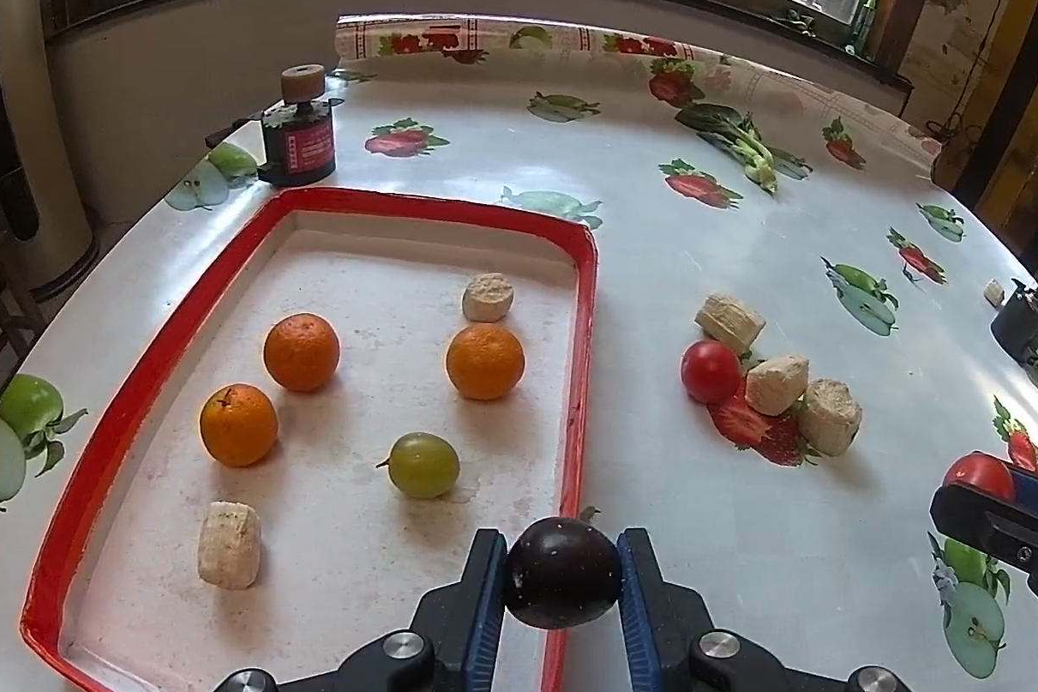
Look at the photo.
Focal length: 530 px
### How wide is the green fruit at x=425, y=466 from the gripper's point of view?
A) 5.9 centimetres
B) 2.7 centimetres
B

### Which is at less depth: the red-rimmed tray at x=330, y=505 or the red tomato at x=711, y=374?
A) the red-rimmed tray
B) the red tomato
A

### Which would the camera see as farther away: the dark plum at x=564, y=567 or the green fruit at x=425, y=466?
A) the green fruit
B) the dark plum
A

